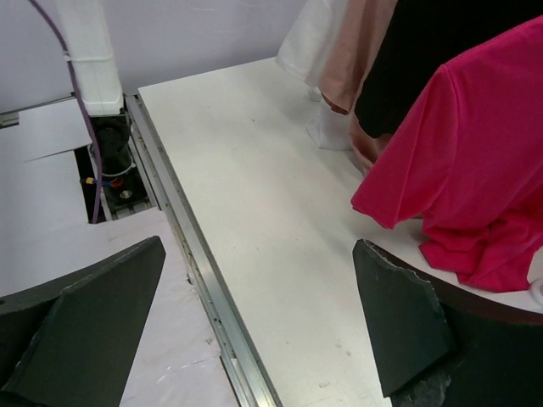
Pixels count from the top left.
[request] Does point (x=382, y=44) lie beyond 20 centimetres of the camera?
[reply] Yes
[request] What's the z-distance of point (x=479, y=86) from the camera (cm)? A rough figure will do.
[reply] The camera is 31 centimetres from point (x=479, y=86).
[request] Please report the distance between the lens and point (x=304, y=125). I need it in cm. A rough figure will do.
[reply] Roughly 75 centimetres from the viewpoint.
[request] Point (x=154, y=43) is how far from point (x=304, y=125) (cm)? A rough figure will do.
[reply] I'd say 42 centimetres.
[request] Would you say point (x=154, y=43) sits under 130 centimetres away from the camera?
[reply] Yes
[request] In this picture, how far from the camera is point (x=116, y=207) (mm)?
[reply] It's about 586 millimetres away.
